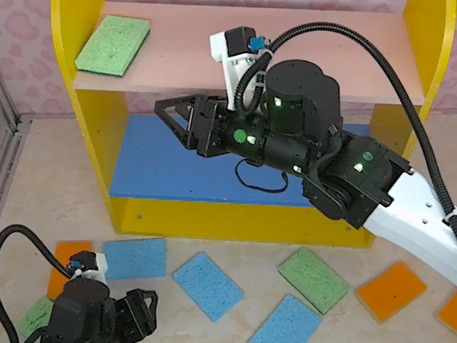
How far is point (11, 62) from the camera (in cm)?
114.9
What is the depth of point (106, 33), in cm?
74.7
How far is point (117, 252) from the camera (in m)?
0.978
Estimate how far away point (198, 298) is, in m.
0.923
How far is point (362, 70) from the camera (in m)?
0.573
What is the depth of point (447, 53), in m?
0.636
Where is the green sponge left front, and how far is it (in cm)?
(114, 46), 72.7 cm
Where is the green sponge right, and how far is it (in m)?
(303, 269), 0.948 m
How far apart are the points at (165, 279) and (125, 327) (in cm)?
25.5
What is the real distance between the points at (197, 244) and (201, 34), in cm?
53.3
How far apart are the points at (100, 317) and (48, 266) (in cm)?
12.7
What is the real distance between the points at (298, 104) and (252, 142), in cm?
9.2
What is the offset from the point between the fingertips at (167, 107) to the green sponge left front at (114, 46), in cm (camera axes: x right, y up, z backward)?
-8.6, 9.7, -9.0
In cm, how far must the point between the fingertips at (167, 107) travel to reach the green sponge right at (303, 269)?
46.8
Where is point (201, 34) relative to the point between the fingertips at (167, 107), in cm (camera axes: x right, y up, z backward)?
4.6, 7.6, 6.1
